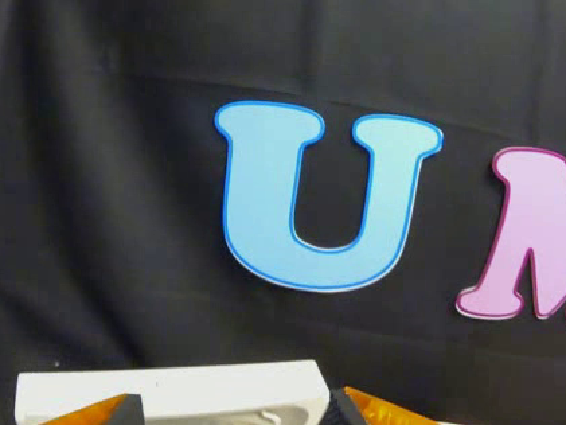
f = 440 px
the spot at (516, 344) depth from viewpoint: 61.6 cm
camera depth of the spot at (523, 59): 52.8 cm
camera range to the spot at (137, 222): 69.1 cm
camera depth of the spot at (140, 172): 68.7 cm
camera-nearest of the spot at (153, 285) and the spot at (265, 12): The spot at (265, 12)
the spot at (433, 227) camera range: 61.8 cm
3D distance between the spot at (137, 222) and the spot at (516, 344): 68.5 cm
